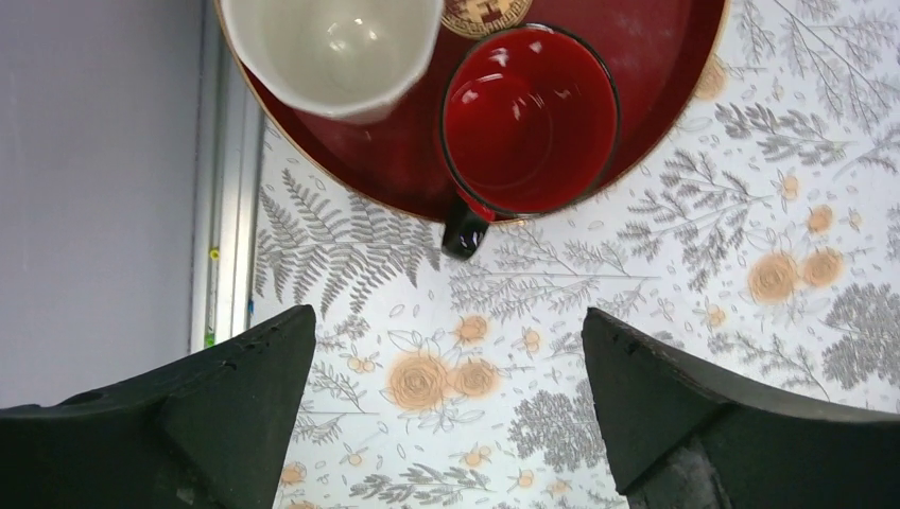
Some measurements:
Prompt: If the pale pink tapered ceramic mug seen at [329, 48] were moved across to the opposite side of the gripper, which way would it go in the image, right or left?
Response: right

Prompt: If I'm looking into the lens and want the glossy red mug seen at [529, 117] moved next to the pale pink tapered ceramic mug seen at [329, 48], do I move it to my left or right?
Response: right

